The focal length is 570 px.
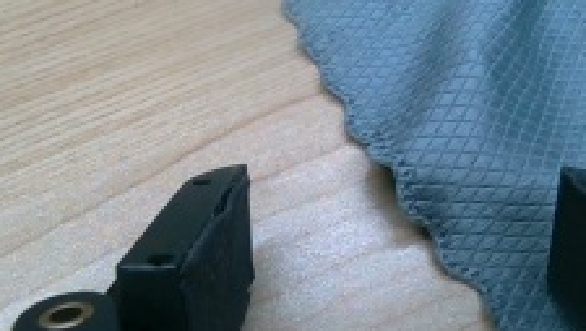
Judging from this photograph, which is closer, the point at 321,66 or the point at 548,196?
the point at 548,196

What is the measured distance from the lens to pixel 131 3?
14.9 cm

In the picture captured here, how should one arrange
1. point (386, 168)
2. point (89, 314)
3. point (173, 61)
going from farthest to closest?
point (173, 61) → point (386, 168) → point (89, 314)

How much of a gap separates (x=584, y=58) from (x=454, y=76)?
0.117ft

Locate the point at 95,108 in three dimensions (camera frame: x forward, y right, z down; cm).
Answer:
(13.1, -4.4, -1.3)

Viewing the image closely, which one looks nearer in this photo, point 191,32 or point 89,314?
point 89,314

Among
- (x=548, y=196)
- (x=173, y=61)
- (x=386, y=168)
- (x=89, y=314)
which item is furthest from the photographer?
(x=173, y=61)

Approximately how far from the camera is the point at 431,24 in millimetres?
133

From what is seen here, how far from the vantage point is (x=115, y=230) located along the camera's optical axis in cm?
11.4

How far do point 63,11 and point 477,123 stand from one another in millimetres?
108

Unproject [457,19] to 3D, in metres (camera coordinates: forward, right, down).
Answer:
(0.126, 0.037, -0.033)

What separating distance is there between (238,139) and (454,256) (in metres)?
0.052

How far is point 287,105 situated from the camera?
0.128 metres

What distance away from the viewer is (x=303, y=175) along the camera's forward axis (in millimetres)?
118

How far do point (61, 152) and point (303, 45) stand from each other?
0.059 meters

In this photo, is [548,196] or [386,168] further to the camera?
[386,168]

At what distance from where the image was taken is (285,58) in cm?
13.6

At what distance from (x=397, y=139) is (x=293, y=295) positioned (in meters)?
0.038

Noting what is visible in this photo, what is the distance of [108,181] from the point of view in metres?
0.121

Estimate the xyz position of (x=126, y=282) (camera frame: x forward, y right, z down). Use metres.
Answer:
(0.067, -0.019, 0.014)

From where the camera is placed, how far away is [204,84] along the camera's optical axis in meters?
0.133

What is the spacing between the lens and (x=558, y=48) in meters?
0.125

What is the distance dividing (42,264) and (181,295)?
0.057m
